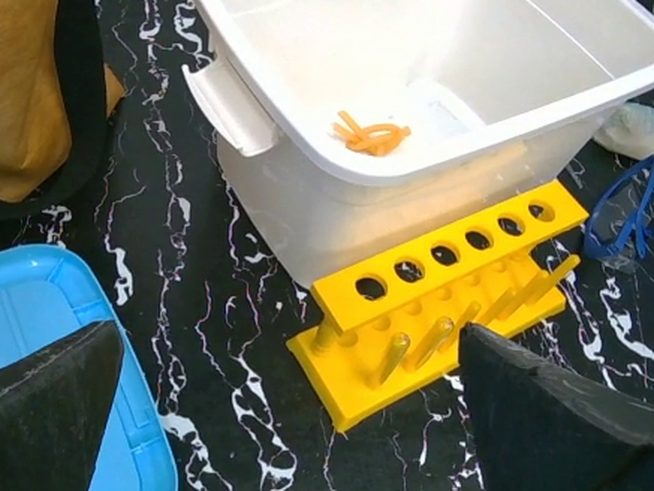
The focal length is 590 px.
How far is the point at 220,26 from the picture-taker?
14.36 inches

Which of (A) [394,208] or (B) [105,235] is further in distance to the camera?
(B) [105,235]

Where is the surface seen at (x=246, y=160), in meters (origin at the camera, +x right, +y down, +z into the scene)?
(-0.063, -0.066, 0.453)

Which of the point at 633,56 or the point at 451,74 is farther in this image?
the point at 451,74

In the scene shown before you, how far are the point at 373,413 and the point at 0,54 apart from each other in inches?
13.13

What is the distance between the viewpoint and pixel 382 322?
45.6cm

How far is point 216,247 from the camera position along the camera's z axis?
0.48 meters

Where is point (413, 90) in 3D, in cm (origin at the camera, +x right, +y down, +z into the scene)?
(9.2, -16.6, 63.8)

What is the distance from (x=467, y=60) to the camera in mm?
616

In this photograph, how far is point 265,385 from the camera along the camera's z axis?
424 mm

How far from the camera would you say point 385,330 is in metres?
0.46

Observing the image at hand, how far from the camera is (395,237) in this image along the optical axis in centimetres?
43.5

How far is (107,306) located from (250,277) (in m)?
0.12

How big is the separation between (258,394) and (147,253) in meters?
0.15

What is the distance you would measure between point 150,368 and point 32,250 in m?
0.13

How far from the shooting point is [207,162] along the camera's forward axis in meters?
0.54

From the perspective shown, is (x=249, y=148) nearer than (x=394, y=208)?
Yes
